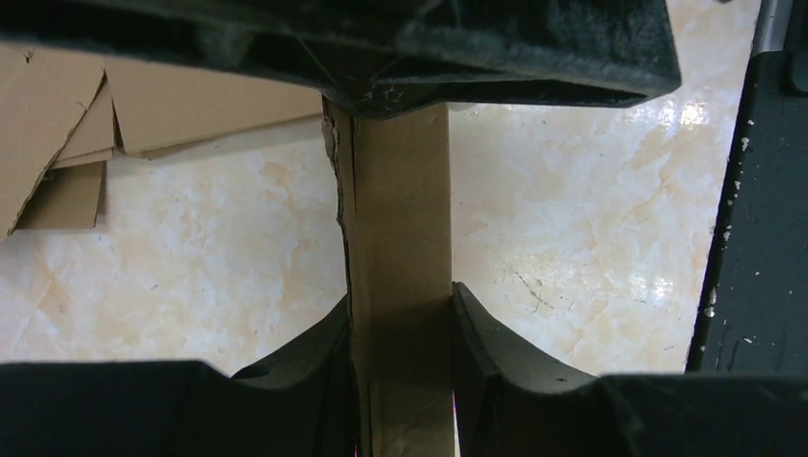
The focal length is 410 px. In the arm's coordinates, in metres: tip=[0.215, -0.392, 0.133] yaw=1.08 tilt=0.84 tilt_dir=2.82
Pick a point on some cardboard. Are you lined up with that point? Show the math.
Cardboard: at (388, 154)
Spot straight below the gripper: (410, 281)
Offset right in the image ≈ -0.001 m
Offset up in the image ≈ 0.042 m
Image right, in the arm's axes = (cos(yaw), sin(yaw)) = (cos(1.08), sin(1.08)) = (0.471, 0.882)
Image up, in the arm's axes = (-sin(yaw), cos(yaw)) = (-0.882, 0.471)
Move = offset right × image right + offset up × image up = -0.001 × (0.471, 0.882) + 0.042 × (-0.882, 0.471) = (-0.038, 0.019) m
Goal = tip + move = (0.215, -0.392) + (-0.038, 0.019) = (0.177, -0.373) m
Length of the move = √((-0.038)² + 0.019²) = 0.042 m
Lined up (within 0.02 m)? 0.042 ≥ 0.02, so no
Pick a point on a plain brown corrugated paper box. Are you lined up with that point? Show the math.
Plain brown corrugated paper box: at (49, 78)
Spot straight below the gripper: (410, 281)
Offset right in the image ≈ -0.254 m
Offset up in the image ≈ 0.112 m
Image right, in the arm's axes = (cos(yaw), sin(yaw)) = (cos(1.08), sin(1.08)) = (0.471, 0.882)
Image up, in the arm's axes = (-sin(yaw), cos(yaw)) = (-0.882, 0.471)
Move = offset right × image right + offset up × image up = -0.254 × (0.471, 0.882) + 0.112 × (-0.882, 0.471) = (-0.218, -0.171) m
Goal = tip + move = (0.215, -0.392) + (-0.218, -0.171) = (-0.003, -0.563) m
Length of the move = √((-0.218)² + (-0.171)²) = 0.277 m
Lined up (within 0.02 m)? 0.277 ≥ 0.02, so no
